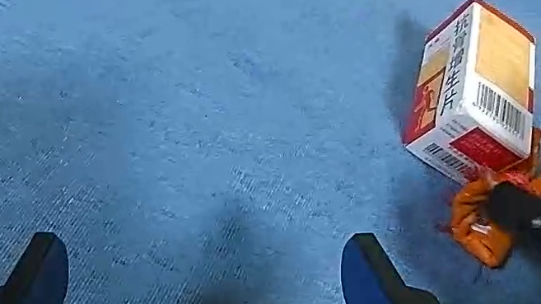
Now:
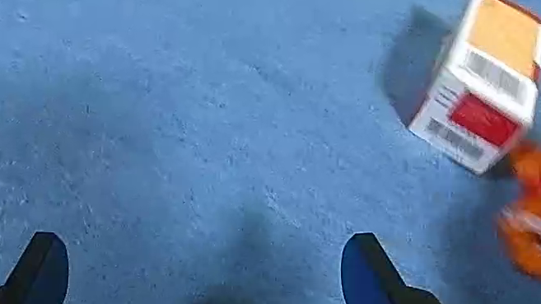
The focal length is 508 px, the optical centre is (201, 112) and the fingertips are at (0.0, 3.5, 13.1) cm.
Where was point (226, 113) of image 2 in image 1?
[207, 102]
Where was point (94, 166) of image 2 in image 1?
[73, 151]
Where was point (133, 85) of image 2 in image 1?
[113, 73]
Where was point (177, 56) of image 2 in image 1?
[158, 45]
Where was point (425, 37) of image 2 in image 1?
[407, 33]
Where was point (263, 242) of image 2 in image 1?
[242, 228]
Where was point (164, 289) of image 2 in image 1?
[145, 273]
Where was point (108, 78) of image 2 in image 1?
[88, 66]
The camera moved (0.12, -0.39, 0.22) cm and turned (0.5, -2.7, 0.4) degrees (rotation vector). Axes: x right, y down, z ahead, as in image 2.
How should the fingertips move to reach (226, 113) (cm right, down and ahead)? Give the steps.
Same point in image 1: (207, 102)
Lens distortion: too large to triangulate
Estimated depth ≈ 21.9 cm
Right of the camera = (x - centre x) × depth / focal length = (226 - 201) × 21.9 / 508 = 1.1 cm
Down from the camera = (y - centre y) × depth / focal length = (113 - 112) × 21.9 / 508 = 0.0 cm
From the fingertips = (right, down, depth) - fingertips = (1.1, 0.0, 21.9) - (0.0, 3.5, 13.1) = (1.1, -3.5, 8.8) cm
Between the fingers? no
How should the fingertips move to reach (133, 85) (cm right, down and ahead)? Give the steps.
Same point in image 1: (113, 73)
Lens distortion: small
Without the rotation = (113, 73) rotated by (-0.5, 2.7, -0.4) degrees = (137, 78)
Disparity in y = 78 - 85 = -7 px, too small to triangulate
Estimated depth ≈ 22.1 cm
Right of the camera = (x - centre x) × depth / focal length = (133 - 201) × 22.1 / 508 = -3.0 cm
Down from the camera = (y - centre y) × depth / focal length = (85 - 112) × 22.1 / 508 = -1.2 cm
From the fingertips = (right, down, depth) - fingertips = (-3.0, -1.2, 22.1) - (0.0, 3.5, 13.1) = (-3.0, -4.7, 9.0) cm
Between the fingers? no
